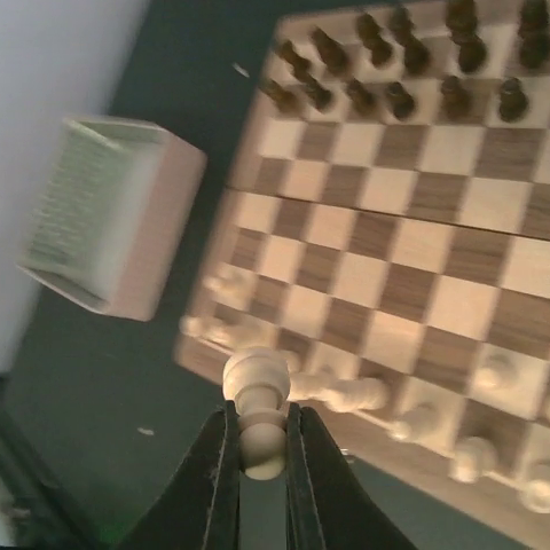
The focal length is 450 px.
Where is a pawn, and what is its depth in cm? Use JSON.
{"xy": [513, 100], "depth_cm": 23.4}
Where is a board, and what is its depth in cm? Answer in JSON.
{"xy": [411, 251], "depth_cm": 26.1}
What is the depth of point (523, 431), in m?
0.214
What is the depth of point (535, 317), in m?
0.219
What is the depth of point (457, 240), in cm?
24.8
